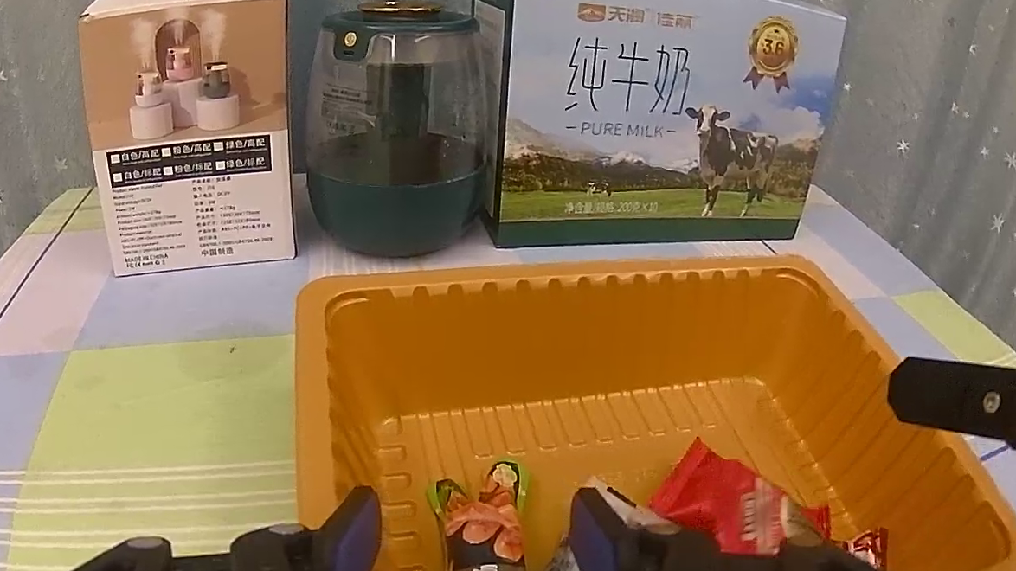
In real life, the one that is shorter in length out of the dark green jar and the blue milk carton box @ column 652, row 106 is the dark green jar.
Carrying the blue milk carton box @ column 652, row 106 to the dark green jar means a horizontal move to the left in the frame.
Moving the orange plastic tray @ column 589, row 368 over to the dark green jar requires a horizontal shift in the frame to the left.
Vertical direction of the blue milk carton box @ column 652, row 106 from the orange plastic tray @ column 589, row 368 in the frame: up
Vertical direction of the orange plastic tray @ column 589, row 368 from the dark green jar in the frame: down
